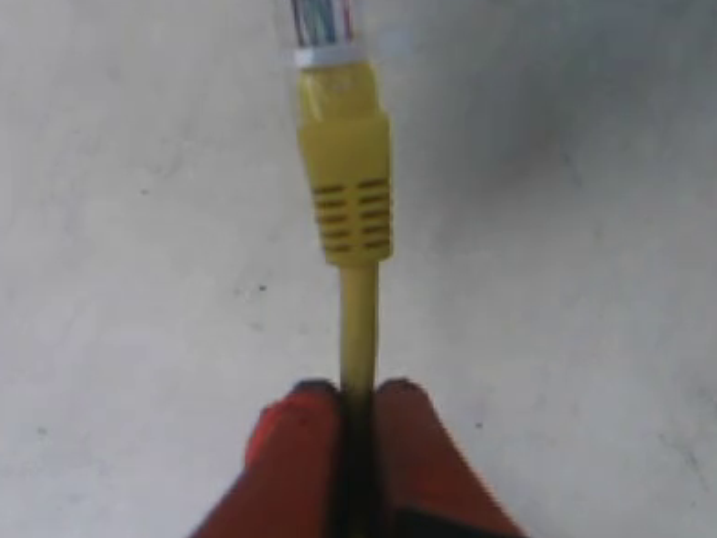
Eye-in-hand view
Looking through the camera, point (178, 427) is about 6.6 inches away.
The distance between the lens and point (405, 28) is 6.2 inches.
Between point (416, 414) and point (613, 167), the one more in the foreground is point (416, 414).
The camera sees point (383, 88) at a depth of 6.3 inches.
In the comparison between point (589, 526) and point (321, 430), the closer to the camera is point (321, 430).
